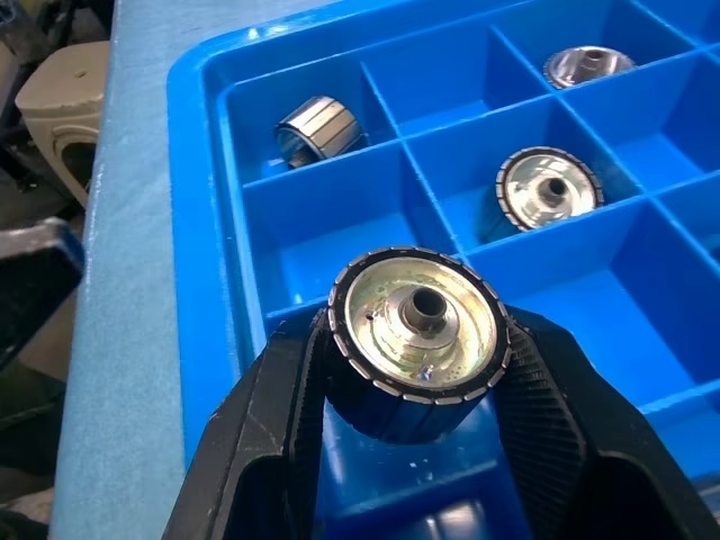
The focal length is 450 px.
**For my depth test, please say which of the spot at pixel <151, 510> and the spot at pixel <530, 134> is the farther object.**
The spot at pixel <530, 134>.

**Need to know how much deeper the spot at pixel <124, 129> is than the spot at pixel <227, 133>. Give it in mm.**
Approximately 87 millimetres.

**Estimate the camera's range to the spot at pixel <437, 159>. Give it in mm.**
Approximately 155 millimetres.

